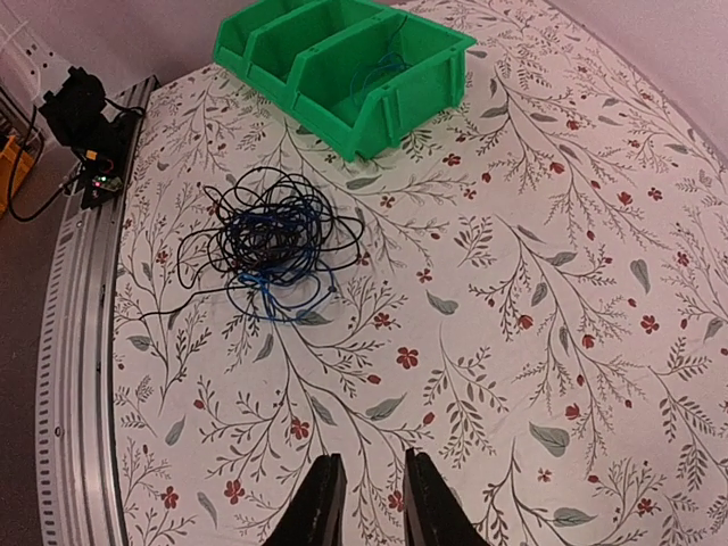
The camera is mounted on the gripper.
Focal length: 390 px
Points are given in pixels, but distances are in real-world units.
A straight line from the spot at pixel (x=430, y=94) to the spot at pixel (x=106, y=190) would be 42.5 cm long.
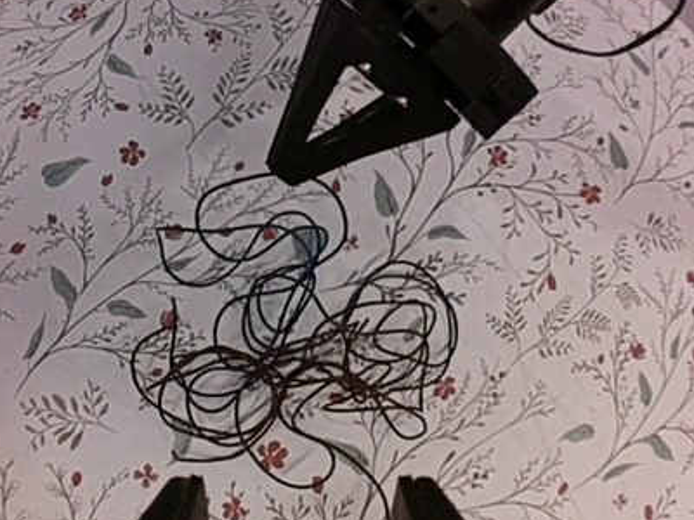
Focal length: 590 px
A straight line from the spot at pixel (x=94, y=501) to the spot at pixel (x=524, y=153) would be 35.2 cm long.
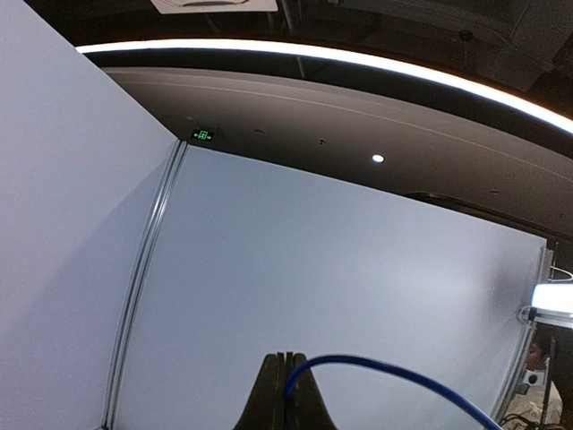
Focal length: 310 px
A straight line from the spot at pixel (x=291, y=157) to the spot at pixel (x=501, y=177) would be 242.2 cm long.
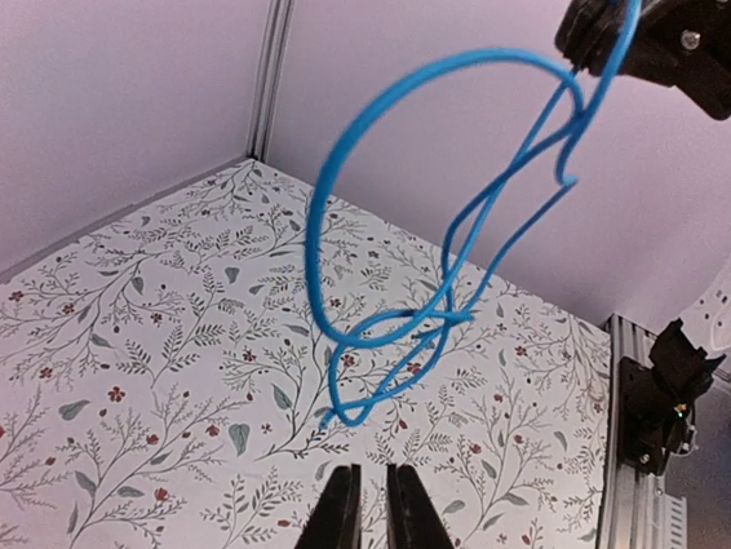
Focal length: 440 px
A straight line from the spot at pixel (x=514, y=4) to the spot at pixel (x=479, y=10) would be 5.3 cm long.
